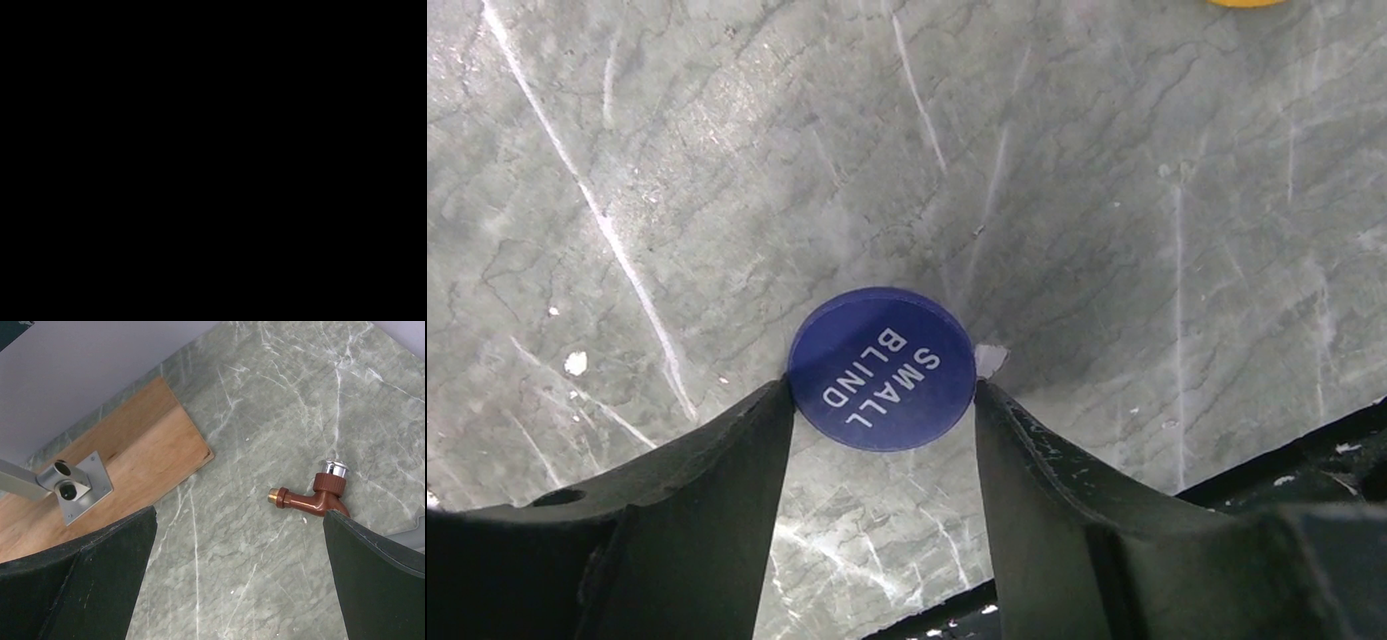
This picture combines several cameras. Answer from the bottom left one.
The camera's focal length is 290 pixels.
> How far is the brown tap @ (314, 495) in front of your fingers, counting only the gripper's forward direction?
133 mm along the approach axis.
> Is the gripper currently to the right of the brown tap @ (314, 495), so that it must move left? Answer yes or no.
no
